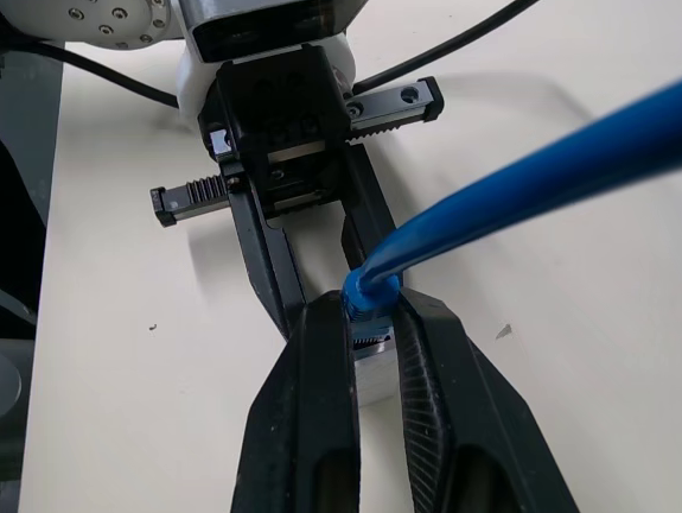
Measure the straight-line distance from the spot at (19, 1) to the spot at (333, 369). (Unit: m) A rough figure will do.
0.20
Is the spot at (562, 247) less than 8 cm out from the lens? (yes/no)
No.
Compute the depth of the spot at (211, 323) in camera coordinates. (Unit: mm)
169
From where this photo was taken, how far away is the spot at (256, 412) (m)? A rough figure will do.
0.06
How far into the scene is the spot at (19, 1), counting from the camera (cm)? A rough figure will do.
18
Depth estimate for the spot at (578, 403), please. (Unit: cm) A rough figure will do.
15
